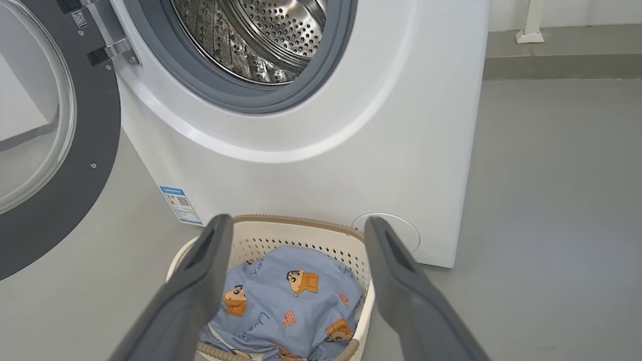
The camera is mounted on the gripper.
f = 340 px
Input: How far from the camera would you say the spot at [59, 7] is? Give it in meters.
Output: 0.36m or so.
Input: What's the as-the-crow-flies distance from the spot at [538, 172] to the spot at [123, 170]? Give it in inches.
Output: I'd say 41in.
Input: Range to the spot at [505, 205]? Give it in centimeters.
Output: About 65cm.
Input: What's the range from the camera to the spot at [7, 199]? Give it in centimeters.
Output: About 37cm.
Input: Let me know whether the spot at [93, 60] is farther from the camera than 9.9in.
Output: Yes
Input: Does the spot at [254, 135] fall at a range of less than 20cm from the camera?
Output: No
